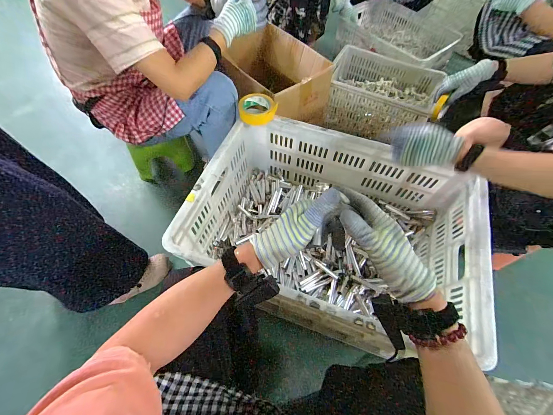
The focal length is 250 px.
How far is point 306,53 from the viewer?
944mm

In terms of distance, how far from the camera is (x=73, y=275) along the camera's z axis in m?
0.670

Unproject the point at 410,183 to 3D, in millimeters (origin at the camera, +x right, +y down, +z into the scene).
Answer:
(395, -72, 742)

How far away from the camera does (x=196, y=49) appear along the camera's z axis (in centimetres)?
64.1

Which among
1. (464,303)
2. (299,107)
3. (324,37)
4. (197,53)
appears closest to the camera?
(464,303)

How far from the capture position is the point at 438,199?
0.764 metres

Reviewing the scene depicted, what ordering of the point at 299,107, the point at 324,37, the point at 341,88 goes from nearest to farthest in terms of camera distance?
the point at 299,107
the point at 341,88
the point at 324,37

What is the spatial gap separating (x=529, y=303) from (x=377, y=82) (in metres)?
1.204

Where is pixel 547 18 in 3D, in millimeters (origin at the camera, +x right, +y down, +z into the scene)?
(1030, -717, 956)

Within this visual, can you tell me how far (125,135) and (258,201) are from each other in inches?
18.81

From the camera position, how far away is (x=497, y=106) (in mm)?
864

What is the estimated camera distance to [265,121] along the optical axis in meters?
0.721

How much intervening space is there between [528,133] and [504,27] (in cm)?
61.0

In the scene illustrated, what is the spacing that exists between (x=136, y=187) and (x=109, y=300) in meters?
0.467

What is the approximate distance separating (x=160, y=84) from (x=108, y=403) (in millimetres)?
644

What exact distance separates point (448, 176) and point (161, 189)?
104.3 cm

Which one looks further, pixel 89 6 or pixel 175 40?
pixel 175 40

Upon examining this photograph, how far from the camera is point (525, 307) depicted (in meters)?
1.155

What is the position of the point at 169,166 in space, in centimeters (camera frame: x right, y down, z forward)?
(-45.9, -17.7, 107.5)

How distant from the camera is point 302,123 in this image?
2.387 feet

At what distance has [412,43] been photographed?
3.869ft

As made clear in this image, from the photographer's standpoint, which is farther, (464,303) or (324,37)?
(324,37)

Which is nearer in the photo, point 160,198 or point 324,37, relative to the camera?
point 160,198
